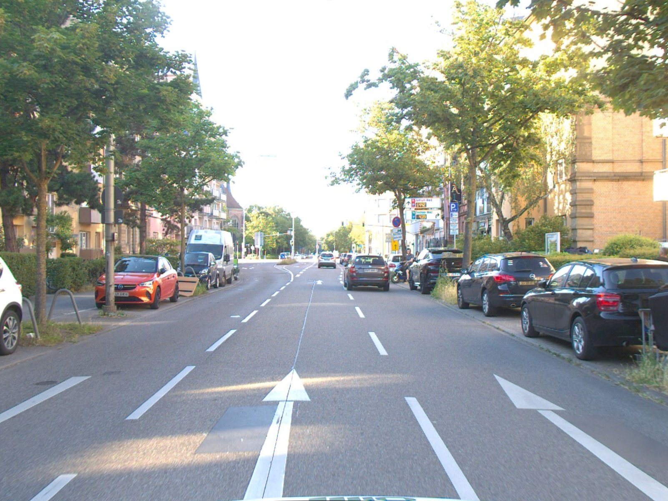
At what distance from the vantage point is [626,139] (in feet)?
116

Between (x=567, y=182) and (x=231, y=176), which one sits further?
(x=567, y=182)

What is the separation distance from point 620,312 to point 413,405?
13.8ft

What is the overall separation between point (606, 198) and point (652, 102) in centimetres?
3034

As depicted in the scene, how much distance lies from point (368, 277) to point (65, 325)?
13493 millimetres

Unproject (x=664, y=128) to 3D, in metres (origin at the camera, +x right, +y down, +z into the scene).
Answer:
(3.59, -1.27, 7.35)

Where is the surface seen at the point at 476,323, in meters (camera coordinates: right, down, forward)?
(3.19, 1.56, 15.18)

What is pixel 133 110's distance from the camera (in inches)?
520

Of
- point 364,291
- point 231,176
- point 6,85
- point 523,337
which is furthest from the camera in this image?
point 364,291

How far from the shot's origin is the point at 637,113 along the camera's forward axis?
870 centimetres

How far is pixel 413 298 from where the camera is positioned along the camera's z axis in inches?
905

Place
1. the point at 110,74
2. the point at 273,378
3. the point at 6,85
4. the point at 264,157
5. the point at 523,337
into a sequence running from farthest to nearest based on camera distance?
the point at 264,157 > the point at 523,337 > the point at 110,74 > the point at 6,85 > the point at 273,378

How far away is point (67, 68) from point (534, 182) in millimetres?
28264

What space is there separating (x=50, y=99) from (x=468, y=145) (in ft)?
47.0

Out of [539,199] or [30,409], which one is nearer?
[30,409]

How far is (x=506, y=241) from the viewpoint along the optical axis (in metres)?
39.6

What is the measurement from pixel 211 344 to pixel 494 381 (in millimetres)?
5253

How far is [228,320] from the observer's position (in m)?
15.7

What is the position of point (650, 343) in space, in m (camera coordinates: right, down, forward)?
(3.98, 1.12, 8.53)

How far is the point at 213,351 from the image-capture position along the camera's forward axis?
421 inches

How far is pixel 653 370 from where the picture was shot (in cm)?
825

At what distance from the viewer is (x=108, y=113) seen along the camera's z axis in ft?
40.8

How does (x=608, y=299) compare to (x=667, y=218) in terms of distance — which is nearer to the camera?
(x=608, y=299)
